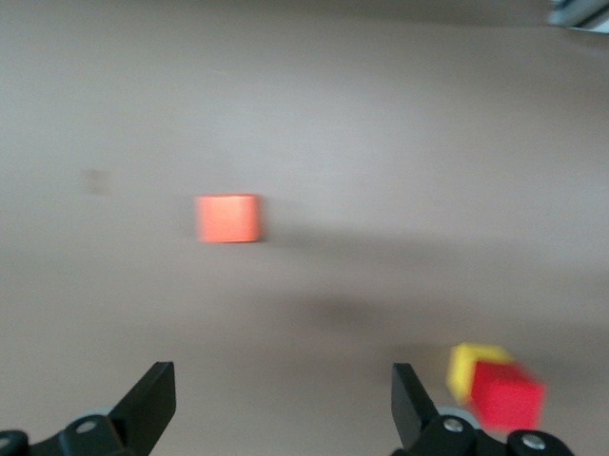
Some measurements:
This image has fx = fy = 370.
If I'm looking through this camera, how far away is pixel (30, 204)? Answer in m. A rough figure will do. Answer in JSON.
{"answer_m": 0.45}
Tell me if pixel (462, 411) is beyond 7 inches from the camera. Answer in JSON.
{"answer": true}
